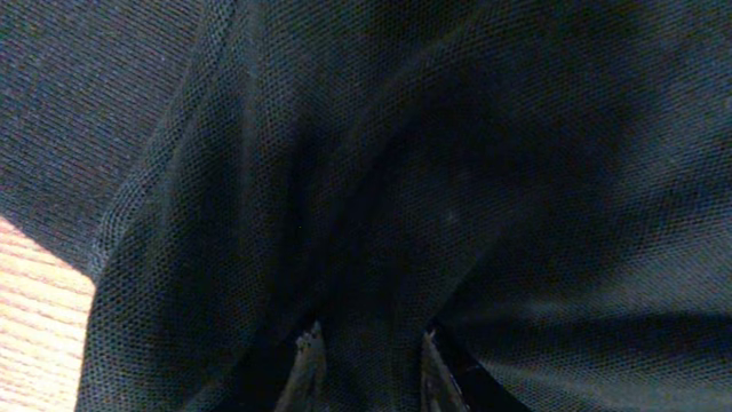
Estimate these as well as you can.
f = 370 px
how much to nudge the hand left or right for the black fabric seen at (374, 166)
Answer:
From here, 2 mm to the right.
In the gripper frame, how far must I translate up or down so I'm aligned with the black fabric seen at (374, 166)?
Answer:
42 mm up in the tool frame.
How far ahead of your fingertips is the black fabric seen at (374, 166), counting only the way the gripper faces?
Answer:
12 mm more.
